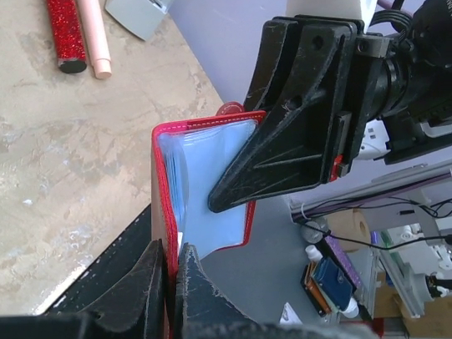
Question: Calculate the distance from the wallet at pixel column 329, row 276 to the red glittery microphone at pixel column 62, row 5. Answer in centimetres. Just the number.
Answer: 74.1

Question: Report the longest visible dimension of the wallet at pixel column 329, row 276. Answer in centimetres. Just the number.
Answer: 11.5

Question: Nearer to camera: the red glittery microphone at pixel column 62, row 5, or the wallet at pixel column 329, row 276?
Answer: red glittery microphone

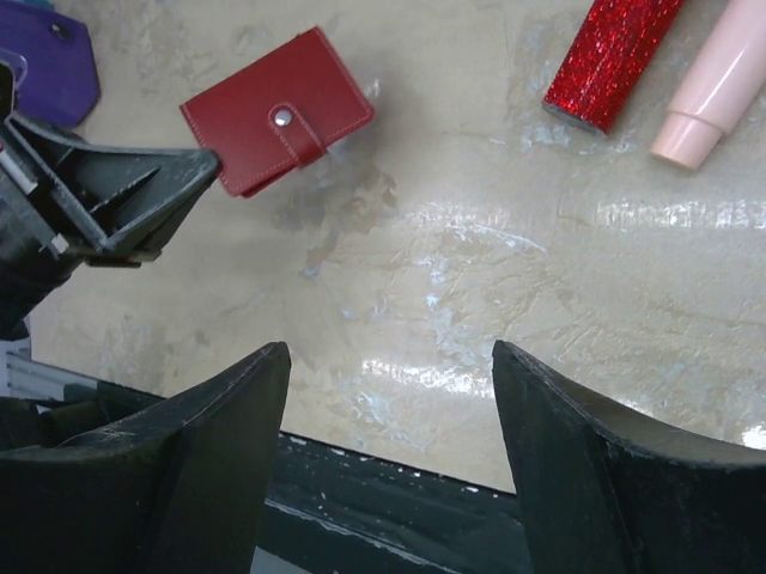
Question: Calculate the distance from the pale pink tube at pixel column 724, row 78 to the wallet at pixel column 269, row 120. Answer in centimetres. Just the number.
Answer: 23.6

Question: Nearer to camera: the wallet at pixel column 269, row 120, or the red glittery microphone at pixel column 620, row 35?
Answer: red glittery microphone

